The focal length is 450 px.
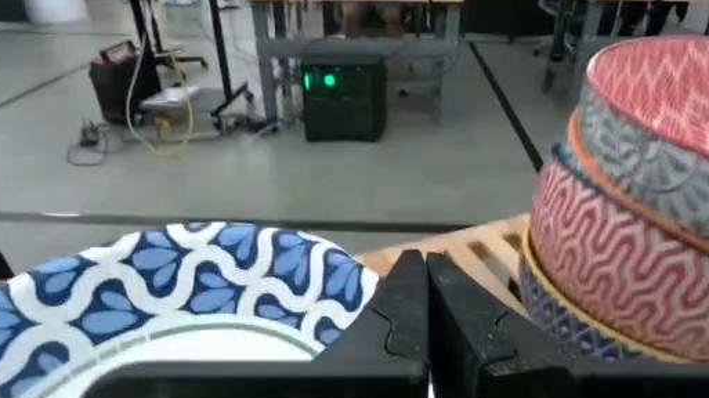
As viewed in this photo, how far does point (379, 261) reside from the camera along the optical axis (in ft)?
0.917

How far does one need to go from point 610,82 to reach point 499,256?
0.134 metres

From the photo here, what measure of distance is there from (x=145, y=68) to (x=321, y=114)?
1.440 metres

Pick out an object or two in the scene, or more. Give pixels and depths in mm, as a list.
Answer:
- wide blue-and-white bowl [172, 304]: 207 mm

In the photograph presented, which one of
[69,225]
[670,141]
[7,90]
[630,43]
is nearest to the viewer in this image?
[670,141]

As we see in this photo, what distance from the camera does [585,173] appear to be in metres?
0.154

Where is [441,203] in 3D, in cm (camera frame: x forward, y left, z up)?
(235.5, -46.3, -2.5)

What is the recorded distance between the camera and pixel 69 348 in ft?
0.612

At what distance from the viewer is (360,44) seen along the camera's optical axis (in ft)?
10.089

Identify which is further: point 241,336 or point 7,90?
point 7,90

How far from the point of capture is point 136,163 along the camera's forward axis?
2.803 metres

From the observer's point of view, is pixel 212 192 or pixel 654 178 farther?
pixel 212 192

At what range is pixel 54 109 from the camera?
3487mm

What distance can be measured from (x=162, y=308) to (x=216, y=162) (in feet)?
8.877

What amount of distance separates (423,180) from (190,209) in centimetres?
126.7

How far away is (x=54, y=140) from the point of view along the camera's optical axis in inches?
120.00

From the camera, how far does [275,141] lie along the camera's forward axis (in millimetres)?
3028

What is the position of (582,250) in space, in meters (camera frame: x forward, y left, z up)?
(0.154, -0.081, -0.018)
